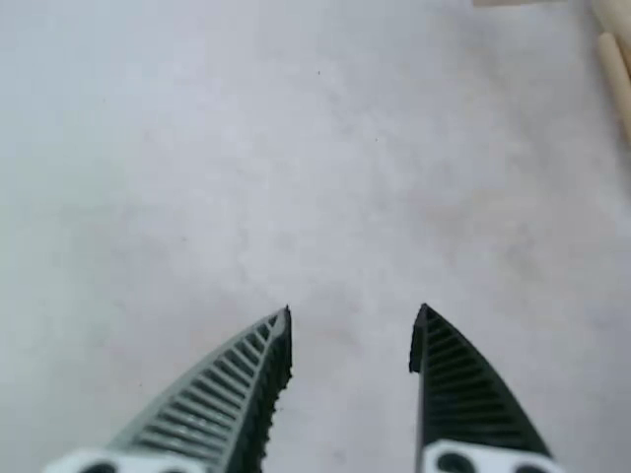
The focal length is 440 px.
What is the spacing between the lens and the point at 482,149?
159 mm

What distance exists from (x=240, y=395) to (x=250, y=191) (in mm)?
98

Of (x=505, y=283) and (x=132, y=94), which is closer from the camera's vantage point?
(x=505, y=283)

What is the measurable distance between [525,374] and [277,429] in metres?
0.088

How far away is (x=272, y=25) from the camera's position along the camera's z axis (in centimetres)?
18.5

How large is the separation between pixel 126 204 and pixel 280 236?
71mm

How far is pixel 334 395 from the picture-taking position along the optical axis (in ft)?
0.525

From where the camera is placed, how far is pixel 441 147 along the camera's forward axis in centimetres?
16.3

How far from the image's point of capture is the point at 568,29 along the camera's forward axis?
15.8cm

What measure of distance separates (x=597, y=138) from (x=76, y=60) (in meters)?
0.219

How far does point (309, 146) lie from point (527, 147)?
7.9 centimetres

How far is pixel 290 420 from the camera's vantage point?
162 millimetres

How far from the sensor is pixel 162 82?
194mm

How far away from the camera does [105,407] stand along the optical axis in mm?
180

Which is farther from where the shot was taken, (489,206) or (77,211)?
(77,211)

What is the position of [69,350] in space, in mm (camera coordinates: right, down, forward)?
(-103, 47, 187)

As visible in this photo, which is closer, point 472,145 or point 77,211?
point 472,145

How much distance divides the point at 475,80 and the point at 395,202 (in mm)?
53

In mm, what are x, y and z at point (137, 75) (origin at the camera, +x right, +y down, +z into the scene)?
(-79, -72, 198)

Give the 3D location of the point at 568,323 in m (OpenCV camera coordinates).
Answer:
(0.082, 0.028, 0.146)

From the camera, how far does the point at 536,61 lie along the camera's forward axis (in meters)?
0.159
